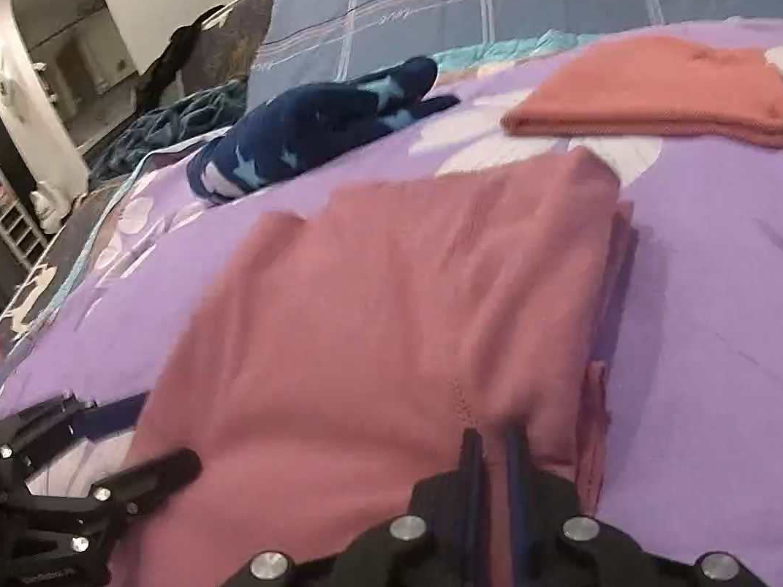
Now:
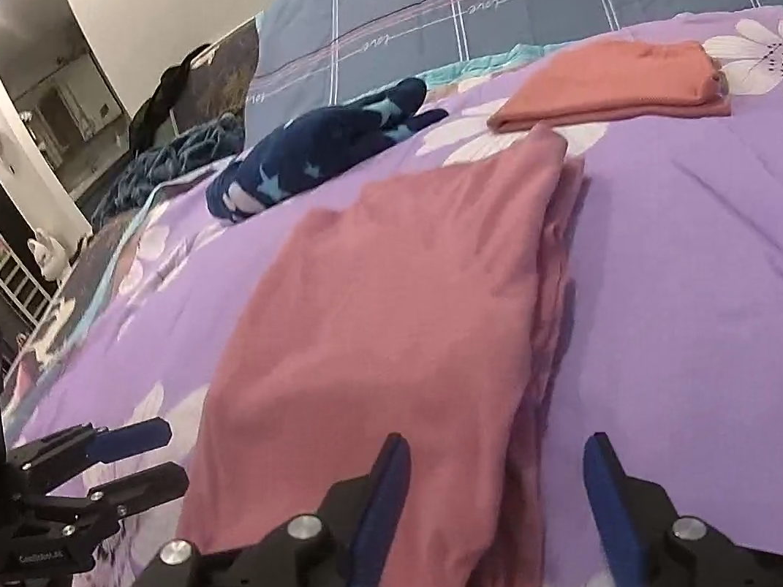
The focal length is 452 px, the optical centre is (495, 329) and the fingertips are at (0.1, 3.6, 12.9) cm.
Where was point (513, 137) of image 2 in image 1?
[531, 147]
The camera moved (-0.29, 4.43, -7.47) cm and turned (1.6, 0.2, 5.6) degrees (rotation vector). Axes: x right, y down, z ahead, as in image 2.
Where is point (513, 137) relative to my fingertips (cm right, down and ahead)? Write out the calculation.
Match in image 1: (531, 147)
Lens distortion: too large to triangulate
Depth ≈ 32.2 cm
Right of the camera ≈ 1.4 cm
Down from the camera ≈ -14.6 cm
From the fingertips = (right, down, depth) − fingertips = (1.4, -14.6, 32.2) − (0.1, 3.6, 12.9) = (1.3, -18.2, 19.3) cm
Would closing now pinch that exact spot? no
